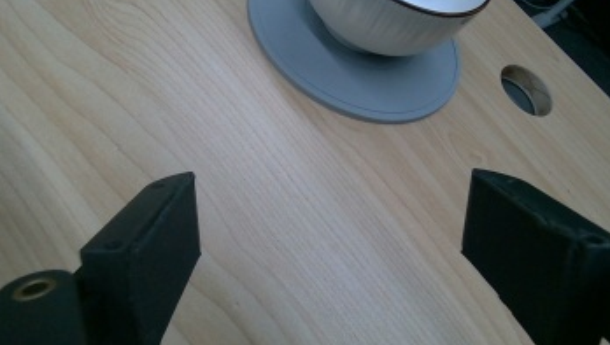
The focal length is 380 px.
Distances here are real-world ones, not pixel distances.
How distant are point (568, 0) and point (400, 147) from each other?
2.058 metres

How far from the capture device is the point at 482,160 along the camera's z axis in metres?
0.256

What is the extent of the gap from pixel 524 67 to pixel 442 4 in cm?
12.8

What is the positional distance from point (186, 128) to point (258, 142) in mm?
38

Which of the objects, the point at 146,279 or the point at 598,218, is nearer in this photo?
the point at 146,279

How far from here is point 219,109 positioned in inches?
8.13

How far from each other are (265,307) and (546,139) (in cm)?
24.8

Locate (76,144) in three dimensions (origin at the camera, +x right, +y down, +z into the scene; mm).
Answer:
(-106, -13, 174)

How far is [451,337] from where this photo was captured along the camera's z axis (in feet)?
0.641

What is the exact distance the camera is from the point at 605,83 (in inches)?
71.20

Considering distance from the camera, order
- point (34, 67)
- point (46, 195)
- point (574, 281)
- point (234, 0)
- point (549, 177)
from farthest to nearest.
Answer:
point (549, 177) → point (234, 0) → point (34, 67) → point (46, 195) → point (574, 281)

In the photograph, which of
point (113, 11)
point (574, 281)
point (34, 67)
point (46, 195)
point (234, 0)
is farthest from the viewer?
point (234, 0)

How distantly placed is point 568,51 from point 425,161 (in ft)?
6.751

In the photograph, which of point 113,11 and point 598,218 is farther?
point 598,218

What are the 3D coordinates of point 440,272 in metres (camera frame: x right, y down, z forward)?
(0.074, 0.055, 0.209)

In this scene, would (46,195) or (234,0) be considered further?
(234,0)

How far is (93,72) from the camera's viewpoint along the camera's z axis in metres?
0.192

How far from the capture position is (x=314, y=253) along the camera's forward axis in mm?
190

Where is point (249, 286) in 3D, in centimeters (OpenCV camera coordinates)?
(-2.5, 5.2, 17.3)

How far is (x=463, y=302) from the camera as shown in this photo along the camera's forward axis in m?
0.206

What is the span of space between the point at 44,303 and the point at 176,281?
0.028 metres

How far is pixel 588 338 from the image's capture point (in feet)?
0.228

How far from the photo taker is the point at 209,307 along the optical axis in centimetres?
16.4
